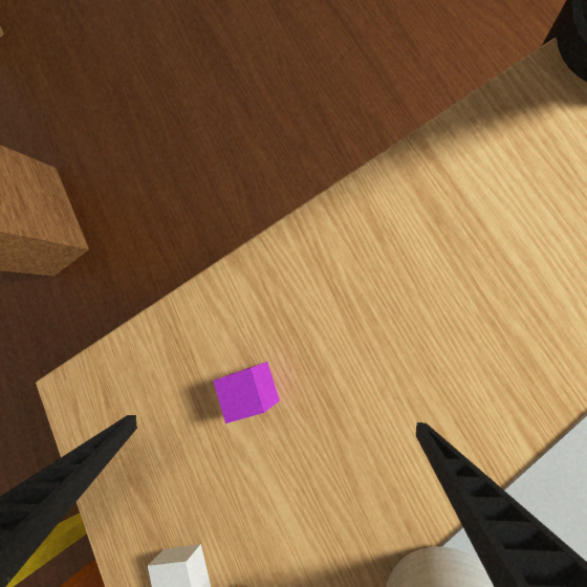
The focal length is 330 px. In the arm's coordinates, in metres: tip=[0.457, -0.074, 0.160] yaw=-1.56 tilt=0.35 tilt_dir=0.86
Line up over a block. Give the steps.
Block: at (246, 392)
Going straight down, the gripper lands at: (339, 364)
Offset right in the picture ≈ -0.059 m
Offset up in the picture ≈ -0.018 m
Picture right, in the arm's axes = (cos(yaw), sin(yaw)) = (cos(-1.56), sin(-1.56)) = (0.011, -1.000)
Picture up, in the arm's axes = (-sin(yaw), cos(yaw)) = (1.000, 0.011)
Move = offset right × picture right + offset up × picture up = -0.059 × (0.011, -1.000) + (-0.018) × (1.000, 0.011) = (-0.019, 0.059) m
Goal = tip + move = (0.457, -0.074) + (-0.019, 0.059) = (0.438, -0.015) m
Distance to move = √((-0.019)² + 0.059²) = 0.062 m
Lined up before moving (within 0.02 m)? 0.062 ≥ 0.02, so no
